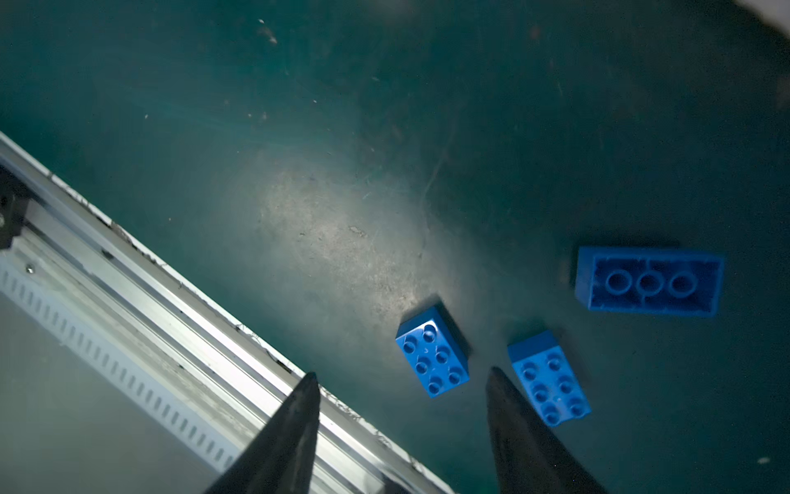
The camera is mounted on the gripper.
[request] Is it left or right that the blue brick seen at (626, 280) needs to move in order to be horizontally centred in the image?
[reply] left
[request] If the blue brick seen at (626, 280) were slid to the blue lego seen at (541, 367), which way would it move in the image, down or up?
[reply] down
[request] Do your fingertips sit left of the blue lego seen at (541, 367)? Write 1 for yes and 0 for no.
[reply] 1
